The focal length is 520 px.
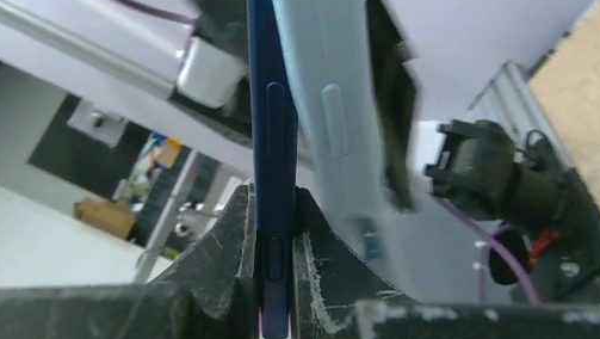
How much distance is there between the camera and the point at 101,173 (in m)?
1.231

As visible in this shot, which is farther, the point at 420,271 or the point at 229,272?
the point at 420,271

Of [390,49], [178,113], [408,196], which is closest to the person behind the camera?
[408,196]

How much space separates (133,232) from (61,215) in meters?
0.432

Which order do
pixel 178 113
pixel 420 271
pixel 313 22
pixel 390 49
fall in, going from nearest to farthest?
1. pixel 313 22
2. pixel 390 49
3. pixel 420 271
4. pixel 178 113

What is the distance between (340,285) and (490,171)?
463 millimetres

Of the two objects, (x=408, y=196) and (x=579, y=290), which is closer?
(x=408, y=196)

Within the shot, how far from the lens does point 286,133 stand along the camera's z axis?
0.088 meters

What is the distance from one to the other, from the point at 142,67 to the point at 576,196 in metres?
0.632

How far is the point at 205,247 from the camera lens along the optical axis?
0.097 metres

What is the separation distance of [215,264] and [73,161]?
1231 mm

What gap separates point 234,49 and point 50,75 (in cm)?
101.1

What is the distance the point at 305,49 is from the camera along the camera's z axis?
7.3cm

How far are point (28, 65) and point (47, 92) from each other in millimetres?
2920

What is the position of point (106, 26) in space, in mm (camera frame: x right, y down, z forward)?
(-364, -267, 941)

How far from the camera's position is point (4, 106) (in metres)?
3.411

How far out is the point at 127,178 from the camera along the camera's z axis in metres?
1.255

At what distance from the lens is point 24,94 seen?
356.7cm

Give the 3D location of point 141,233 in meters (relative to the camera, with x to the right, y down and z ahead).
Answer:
(-0.988, 0.393, 3.211)

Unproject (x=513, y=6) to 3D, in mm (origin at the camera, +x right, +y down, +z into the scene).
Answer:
(300, -229, 722)

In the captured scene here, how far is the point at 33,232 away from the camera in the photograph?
286.0cm

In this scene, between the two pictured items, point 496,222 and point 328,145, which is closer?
point 328,145

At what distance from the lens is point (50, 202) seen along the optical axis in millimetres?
3092
